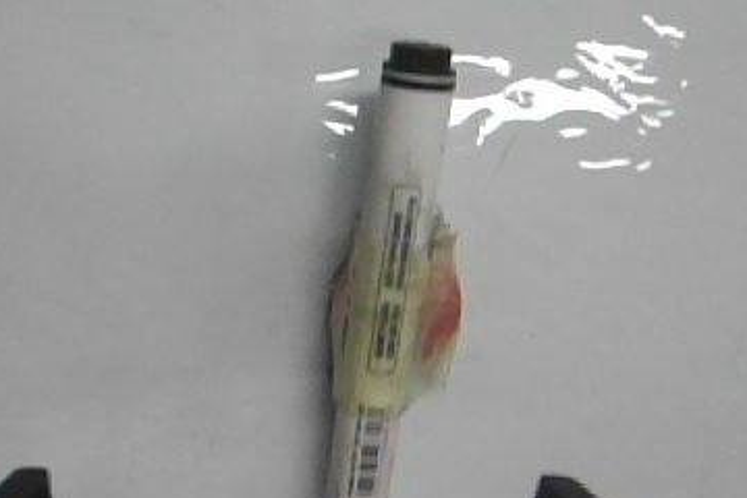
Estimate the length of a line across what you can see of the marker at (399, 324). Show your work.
Physical size ≈ 2.9 cm
Edge pixels: (330, 323), (457, 326)
Apparent size = √((457 - 330)² + (326 - 323)²) = 127 px
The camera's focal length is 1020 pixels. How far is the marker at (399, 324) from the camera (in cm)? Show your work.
Distance = focal length · physical size / apparent size = 1020 · 2.9 / 127 = 23.3 cm
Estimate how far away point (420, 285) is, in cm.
21.9
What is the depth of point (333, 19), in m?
0.227
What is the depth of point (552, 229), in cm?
24.0
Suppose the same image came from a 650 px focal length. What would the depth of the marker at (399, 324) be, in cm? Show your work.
Distance = focal length · physical size / apparent size = 650 · 2.9 / 127 = 14.8 cm
